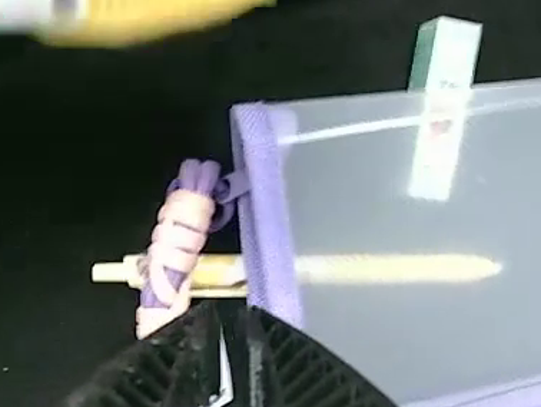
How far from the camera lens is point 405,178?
0.21 metres

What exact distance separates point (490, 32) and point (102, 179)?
0.479 feet

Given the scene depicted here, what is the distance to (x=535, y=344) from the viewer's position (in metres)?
0.23

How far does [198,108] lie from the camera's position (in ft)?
0.72

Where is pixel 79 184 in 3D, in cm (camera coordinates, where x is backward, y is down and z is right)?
(-21.3, -0.6, -6.2)

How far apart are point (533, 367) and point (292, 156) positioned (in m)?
0.12

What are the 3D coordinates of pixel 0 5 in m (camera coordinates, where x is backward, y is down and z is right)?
(-0.109, -0.032, -0.044)

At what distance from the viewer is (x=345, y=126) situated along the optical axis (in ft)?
0.69

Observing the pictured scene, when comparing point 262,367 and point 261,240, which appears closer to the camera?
point 262,367

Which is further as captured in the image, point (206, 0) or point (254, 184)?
point (254, 184)

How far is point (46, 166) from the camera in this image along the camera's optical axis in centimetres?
21.2

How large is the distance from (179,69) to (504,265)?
0.13 m

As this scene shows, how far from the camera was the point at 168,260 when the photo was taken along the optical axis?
194mm

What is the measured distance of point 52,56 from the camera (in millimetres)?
211

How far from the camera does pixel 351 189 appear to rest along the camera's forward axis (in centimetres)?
20.7

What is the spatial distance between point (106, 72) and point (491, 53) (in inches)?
5.30

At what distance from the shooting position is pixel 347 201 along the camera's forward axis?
0.21 metres

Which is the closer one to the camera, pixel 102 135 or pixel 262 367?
pixel 262 367

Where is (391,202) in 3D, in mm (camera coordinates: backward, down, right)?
(-210, 0, 40)

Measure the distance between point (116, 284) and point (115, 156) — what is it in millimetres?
42

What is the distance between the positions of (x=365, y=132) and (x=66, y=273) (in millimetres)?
108
